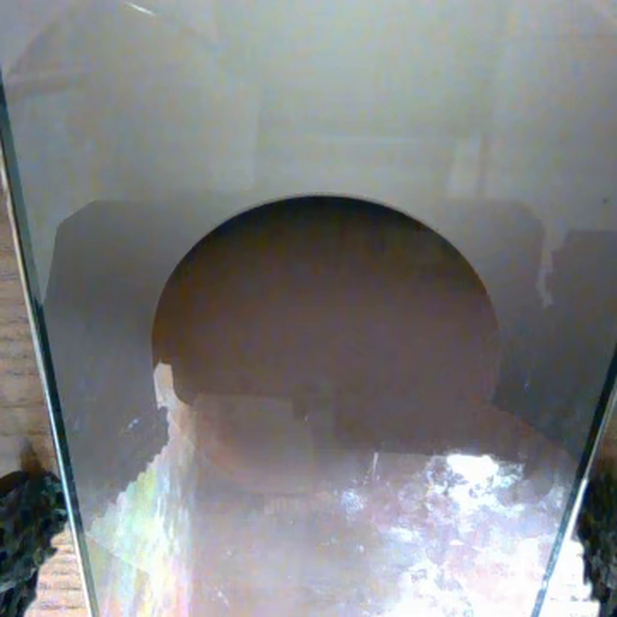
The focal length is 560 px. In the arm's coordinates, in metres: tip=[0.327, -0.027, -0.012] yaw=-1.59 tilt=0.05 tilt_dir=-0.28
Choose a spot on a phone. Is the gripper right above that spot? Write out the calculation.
Phone: pixel (333, 257)
Going straight down, the gripper lands at: (314, 505)
Gap right in the picture: about 0.002 m
Gap up in the picture: about 0.046 m
Picture right, in the arm's axes = (cos(yaw), sin(yaw)) = (cos(-1.59), sin(-1.59)) = (-0.019, -1.000)
Picture up, in the arm's axes = (-sin(yaw), cos(yaw)) = (1.000, -0.019)
Move = gap right * picture right + gap up * picture up = 0.002 * (-0.019, -1.000) + 0.046 * (1.000, -0.019) = (0.046, -0.003) m
Target = tip + move = (0.327, -0.027) + (0.046, -0.003) = (0.373, -0.030) m
Length of the move = sqrt(0.046^2 + (-0.003)^2) = 0.046 m
Lined up (within 0.02 m)? 0.046 >= 0.02, so no
